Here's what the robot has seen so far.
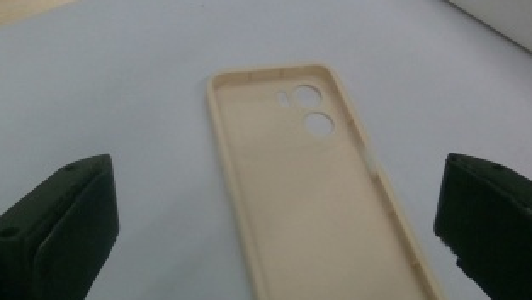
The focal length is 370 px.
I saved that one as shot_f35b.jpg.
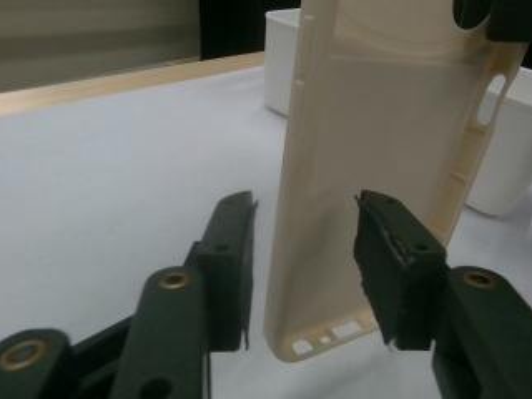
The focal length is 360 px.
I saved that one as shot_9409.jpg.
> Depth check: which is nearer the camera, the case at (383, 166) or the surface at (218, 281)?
The surface at (218, 281).
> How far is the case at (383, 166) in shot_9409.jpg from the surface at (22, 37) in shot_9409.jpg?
58.6 in.
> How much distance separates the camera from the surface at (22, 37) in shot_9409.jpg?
48.0 in.
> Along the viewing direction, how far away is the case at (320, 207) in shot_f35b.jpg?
7.4 in.
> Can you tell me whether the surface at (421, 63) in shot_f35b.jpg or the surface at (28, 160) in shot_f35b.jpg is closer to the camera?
The surface at (28, 160) in shot_f35b.jpg.
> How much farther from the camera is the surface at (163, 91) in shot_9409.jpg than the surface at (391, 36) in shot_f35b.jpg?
4.9 in.
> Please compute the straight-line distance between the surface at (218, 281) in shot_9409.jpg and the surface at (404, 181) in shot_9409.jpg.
3.8 in.
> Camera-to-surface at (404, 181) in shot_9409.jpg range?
5.6 in.
